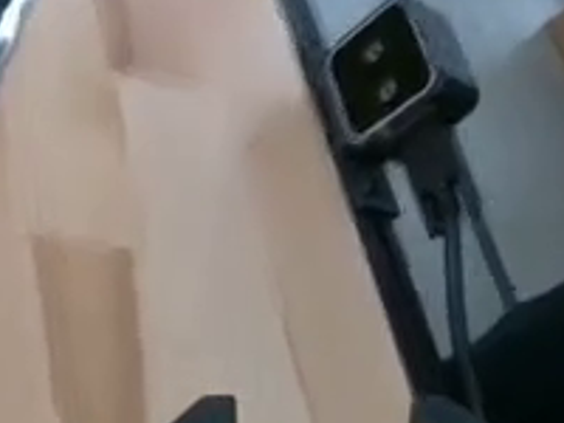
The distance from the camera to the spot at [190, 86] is 32.1 cm.
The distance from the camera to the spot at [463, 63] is 33.8 cm.
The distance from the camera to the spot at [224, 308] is 27.0 cm.
